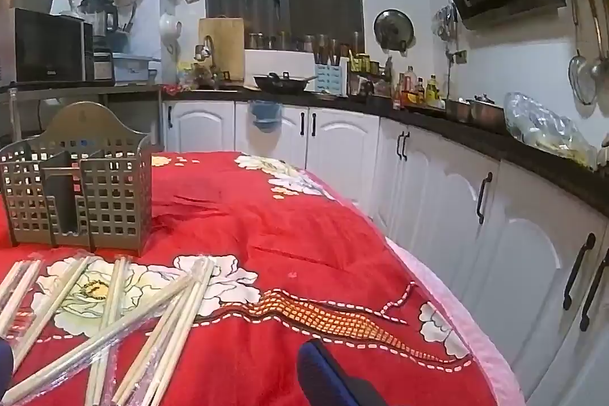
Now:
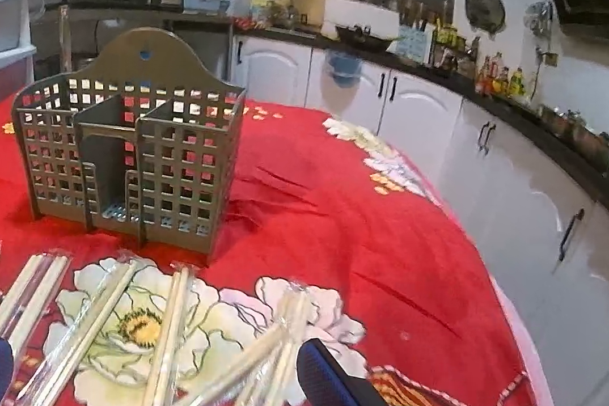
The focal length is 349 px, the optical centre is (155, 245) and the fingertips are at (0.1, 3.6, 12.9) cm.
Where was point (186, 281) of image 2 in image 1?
[123, 264]
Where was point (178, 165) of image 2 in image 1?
[110, 187]
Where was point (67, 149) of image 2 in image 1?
[34, 189]
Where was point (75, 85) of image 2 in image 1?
[34, 147]
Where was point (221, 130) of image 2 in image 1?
[135, 159]
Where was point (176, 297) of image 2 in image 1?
[118, 273]
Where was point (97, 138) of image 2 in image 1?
[55, 177]
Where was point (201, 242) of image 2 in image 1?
[132, 241]
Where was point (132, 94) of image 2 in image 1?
[75, 151]
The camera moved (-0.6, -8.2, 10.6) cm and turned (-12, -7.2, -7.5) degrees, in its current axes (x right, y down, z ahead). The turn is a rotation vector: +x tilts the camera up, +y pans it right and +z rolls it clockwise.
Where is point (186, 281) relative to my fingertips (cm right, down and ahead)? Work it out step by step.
In image 1: (123, 264)
Lens distortion: small
With the camera's turn undone = (123, 264) rotated by (12, 7.2, 7.5) degrees = (169, 189)
Shift in y = 189 - 281 = -92 px
Pixels from centre = 189 - 245 = -56 px
Depth = (focal length × move down - pixels from centre × move ahead) / shift = (349 × (-8.2) - (-56) × 10.6) / (-92) = (-2861.8 - (-593.6)) / (-92) = -2268.2 / (-92) = 24.7 cm
Right of the camera = (x - centre x) × depth / focal length = (186 - 155) × 24.7 / 349 = 2.2 cm
Down from the camera = (y - centre y) × depth / focal length = (281 - 245) × 24.7 / 349 = 2.5 cm
Offset = (right, down, depth) - fingertips = (2.2, 2.5, 24.7) - (0.1, 3.6, 12.9) = (2.1, -1.1, 11.8) cm
Between the fingers? no
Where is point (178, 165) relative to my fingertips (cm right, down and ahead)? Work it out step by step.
In image 1: (110, 187)
Lens distortion: small
With the camera's turn undone = (110, 187) rotated by (12, 7.2, 7.5) degrees = (166, 106)
Shift in y = 106 - 165 = -59 px
Pixels from centre = 106 - 245 = -139 px
Depth = (focal length × move down - pixels from centre × move ahead) / shift = (349 × (-8.2) - (-139) × 10.6) / (-59) = (-2861.8 - (-1473.4)) / (-59) = -1388.4 / (-59) = 23.5 cm
Right of the camera = (x - centre x) × depth / focal length = (178 - 155) × 23.5 / 349 = 1.5 cm
Down from the camera = (y - centre y) × depth / focal length = (165 - 245) × 23.5 / 349 = -5.4 cm
Offset = (right, down, depth) - fingertips = (1.5, -5.4, 23.5) - (0.1, 3.6, 12.9) = (1.4, -9.0, 10.6) cm
Between the fingers? no
